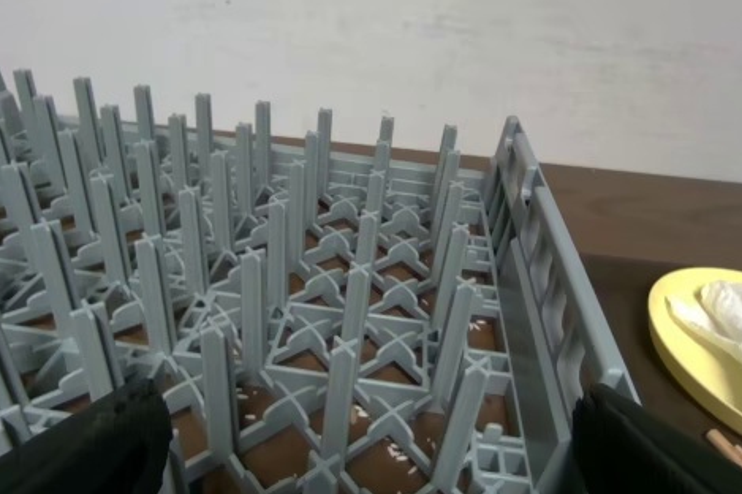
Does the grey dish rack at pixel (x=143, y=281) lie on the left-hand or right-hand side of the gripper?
Left.
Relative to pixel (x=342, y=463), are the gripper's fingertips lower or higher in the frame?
Higher.
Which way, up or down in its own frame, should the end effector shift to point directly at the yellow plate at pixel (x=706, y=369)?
Down.
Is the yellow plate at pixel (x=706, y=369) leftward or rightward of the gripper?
Right.
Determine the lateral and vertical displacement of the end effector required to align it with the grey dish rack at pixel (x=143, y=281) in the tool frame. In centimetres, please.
Left 11.9 cm, down 7.2 cm.
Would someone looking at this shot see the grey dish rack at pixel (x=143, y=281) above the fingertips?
Yes.
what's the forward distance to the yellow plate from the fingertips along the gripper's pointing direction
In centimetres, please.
Approximately 19.6 cm.
